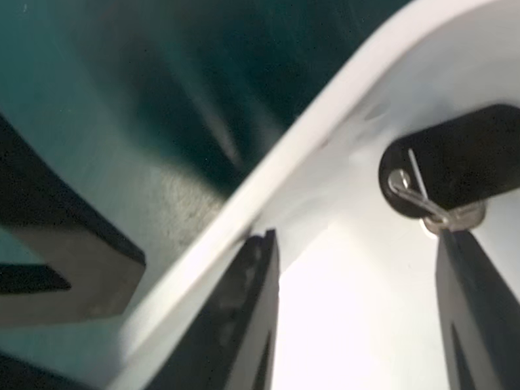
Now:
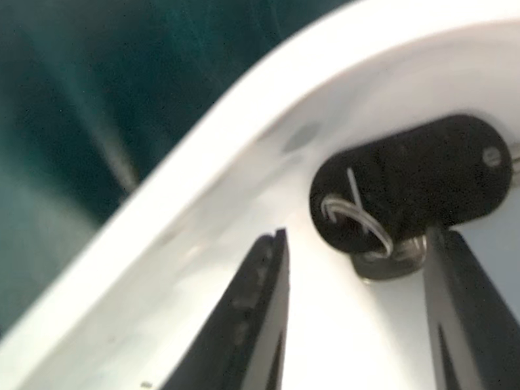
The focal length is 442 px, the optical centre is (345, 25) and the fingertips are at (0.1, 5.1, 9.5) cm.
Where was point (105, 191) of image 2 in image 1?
[216, 158]
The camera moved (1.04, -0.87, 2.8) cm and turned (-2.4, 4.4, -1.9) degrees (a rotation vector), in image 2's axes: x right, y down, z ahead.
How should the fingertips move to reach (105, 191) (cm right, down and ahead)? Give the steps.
Same point in image 1: (216, 158)
Lens distortion: small
Corrected for the turn = (216, 158) rotated by (2.4, -4.4, 1.9) degrees = (176, 136)
Shift in x = 176 - 105 = 71 px
Pixels from centre = 176 - 345 = -169 px
Depth = (focal length × move right - pixels from centre × move ahead) / shift = (442 × 1.04 - (-169) × 2.8) / 71 = (459.68 - (-473.2)) / 71 = 932.88 / 71 = 13.1 cm
Right of the camera ≈ -7.1 cm
Down from the camera ≈ 4.6 cm
Offset = (right, down, depth) - fingertips = (-7.1, 4.6, 13.1) - (0.1, 5.1, 9.5) = (-7.2, -0.5, 3.6) cm
Would closing now pinch that exact spot? no
